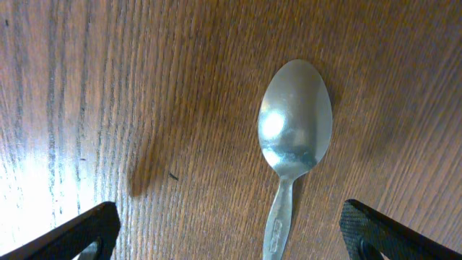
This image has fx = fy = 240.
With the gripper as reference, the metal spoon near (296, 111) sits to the right.
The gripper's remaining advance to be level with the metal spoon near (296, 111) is 0.6 inches.
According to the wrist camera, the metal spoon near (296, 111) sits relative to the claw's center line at 1.5 inches up.
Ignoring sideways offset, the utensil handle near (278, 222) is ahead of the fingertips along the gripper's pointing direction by 0.5 inches.
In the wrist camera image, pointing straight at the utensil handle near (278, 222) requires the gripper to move down.
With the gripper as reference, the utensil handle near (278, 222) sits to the right.
